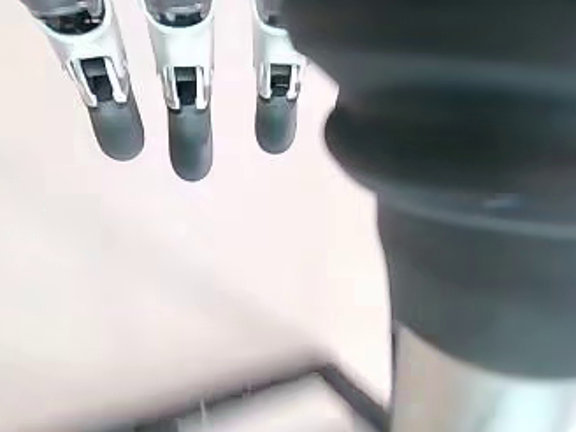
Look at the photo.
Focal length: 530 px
- Is the spot at column 394, row 246 more distant from the camera than 0.1m? (yes/no)
- No
- What distance is the spot at column 367, row 21 from the camera at? Answer in meters.
- The spot at column 367, row 21 sits about 0.051m away.
- Quick sanity check: the spot at column 536, row 301 more than 0.037m out from the camera? (yes/no)
- Yes
- The spot at column 476, row 404 — depth? Answer in meters.
- 0.067m or so.
- what is distance of the spot at column 457, row 216 to the camera
Answer in meters.
- Roughly 0.057m.
